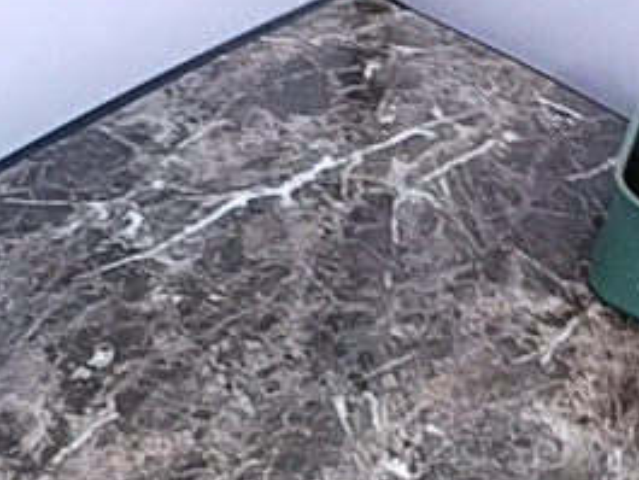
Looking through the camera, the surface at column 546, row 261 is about 51.3 centimetres away.
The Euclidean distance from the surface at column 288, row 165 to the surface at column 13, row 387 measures 24.1 centimetres.
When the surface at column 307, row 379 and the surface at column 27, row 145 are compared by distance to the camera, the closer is the surface at column 307, row 379.
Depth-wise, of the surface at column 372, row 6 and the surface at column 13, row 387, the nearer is the surface at column 13, row 387.
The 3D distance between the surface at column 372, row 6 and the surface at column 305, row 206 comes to 29.5 centimetres.
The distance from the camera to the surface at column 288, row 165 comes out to 55.5 centimetres.
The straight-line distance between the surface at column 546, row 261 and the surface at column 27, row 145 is 36.3 centimetres.
